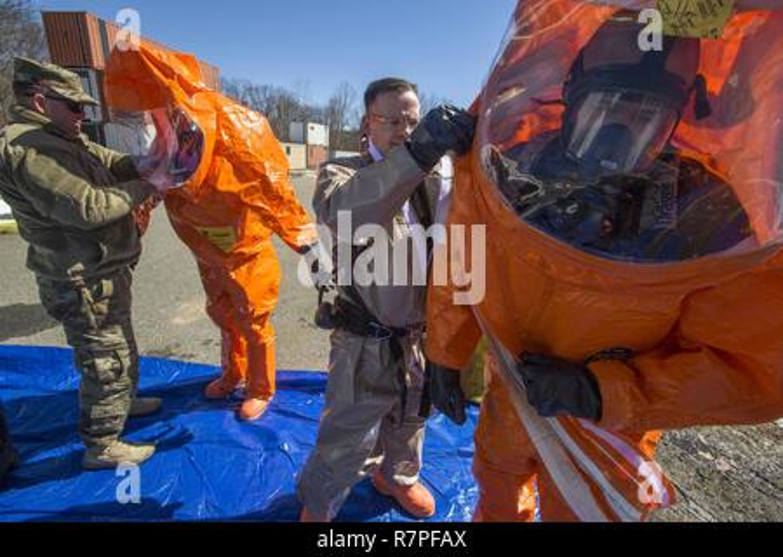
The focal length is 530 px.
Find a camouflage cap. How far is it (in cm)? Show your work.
Pixel: (51, 79)
Edges: (14, 63), (96, 101)
Apparent size = √((96 - 14)² + (101 - 63)²) = 90 px
Real size ≈ 30.8 cm
Distance from the camera = focal length · real size / apparent size = 530 · 30.8 / 90 = 181.4 cm
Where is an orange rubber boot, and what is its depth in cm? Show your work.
Pixel: (408, 496)
Edges: (373, 479), (434, 510)
Apparent size = √((434 - 373)² + (510 - 479)²) = 68 px
Real size ≈ 25.0 cm
Distance from the camera = focal length · real size / apparent size = 530 · 25.0 / 68 = 194.9 cm
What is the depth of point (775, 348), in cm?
101.0
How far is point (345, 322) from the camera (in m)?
1.630
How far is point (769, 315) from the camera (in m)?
1.000
